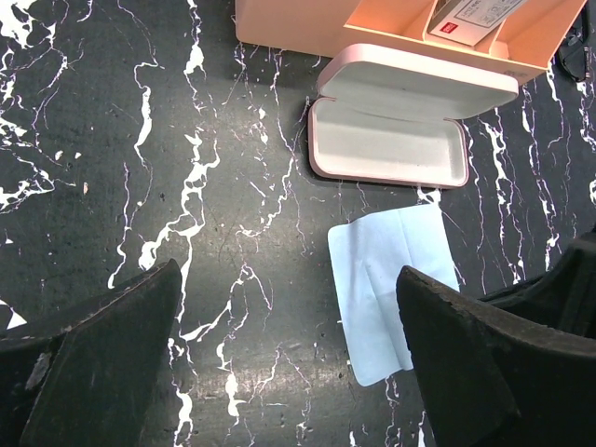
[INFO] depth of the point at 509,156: 40 cm
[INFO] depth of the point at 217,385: 26 cm
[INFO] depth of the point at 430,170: 35 cm
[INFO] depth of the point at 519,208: 39 cm
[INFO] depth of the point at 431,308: 11 cm
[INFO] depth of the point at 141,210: 26 cm
